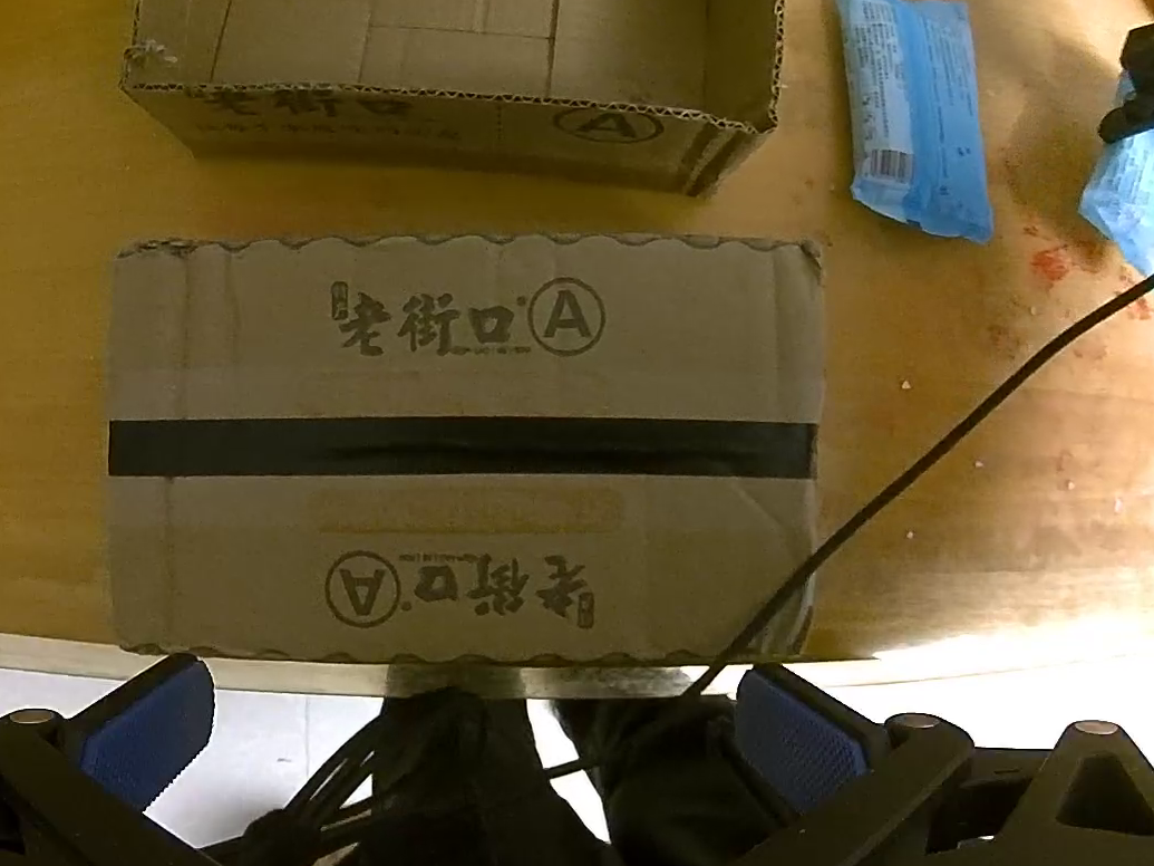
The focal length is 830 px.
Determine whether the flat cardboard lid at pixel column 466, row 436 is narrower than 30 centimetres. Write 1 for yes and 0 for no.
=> 1
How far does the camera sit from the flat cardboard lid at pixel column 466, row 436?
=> I'd estimate 24.1 centimetres.
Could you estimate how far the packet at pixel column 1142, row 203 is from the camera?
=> The camera is 26.8 centimetres from the packet at pixel column 1142, row 203.
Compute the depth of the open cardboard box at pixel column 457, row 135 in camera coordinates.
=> Its depth is about 28.3 centimetres.
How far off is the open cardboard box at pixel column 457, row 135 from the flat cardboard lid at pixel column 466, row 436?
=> Roughly 11.9 centimetres in a straight line.
